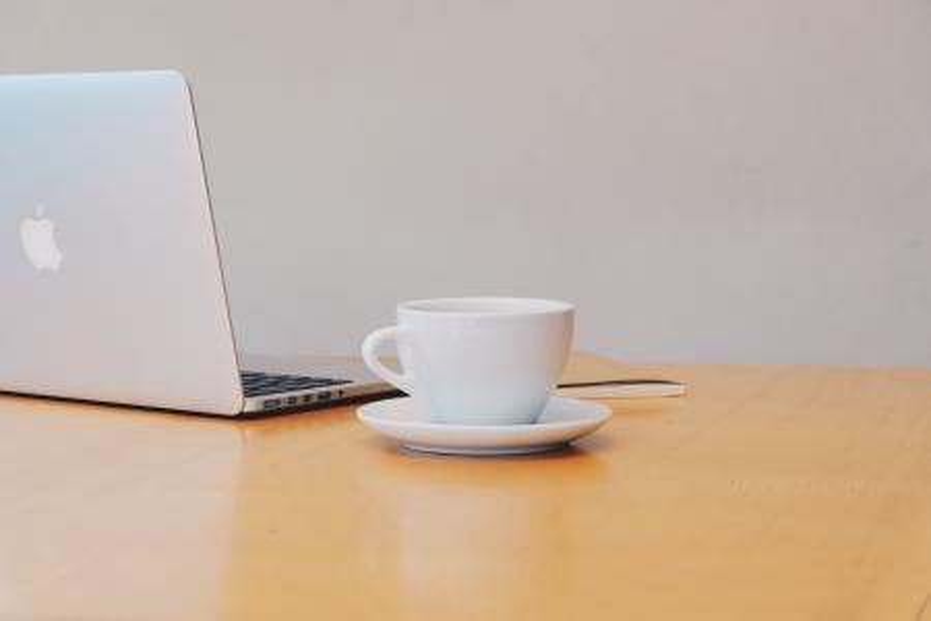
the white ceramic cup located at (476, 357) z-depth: 1.22m
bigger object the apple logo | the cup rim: The cup rim
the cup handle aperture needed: 0.03m
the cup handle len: 0.04m
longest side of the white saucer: 0.13m
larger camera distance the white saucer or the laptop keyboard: The laptop keyboard
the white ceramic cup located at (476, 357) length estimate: 0.11m
